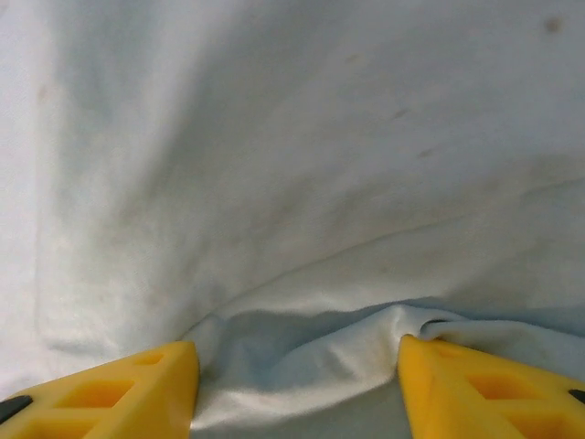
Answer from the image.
Query: I want to know how far point (313, 251) is from the camera. [cm]
Result: Around 8.8 cm.
Query: closer to camera: point (163, 362) or point (113, 307)?
Result: Point (163, 362).
Query: please estimate depth for point (78, 121)
[cm]
Result: Around 8.8 cm.
Query: how about point (235, 50), is it farther than 5 cm from the camera
Result: Yes.
Query: What is the Euclidean distance between point (113, 307) and point (440, 81) in cm?
Result: Around 11.0 cm.
Query: How far off is point (487, 49) from whoever took this picture in cm?
Result: Around 6.2 cm.
Query: I want to know how far point (440, 81) is from the camera. [cm]
Result: Around 6.6 cm.
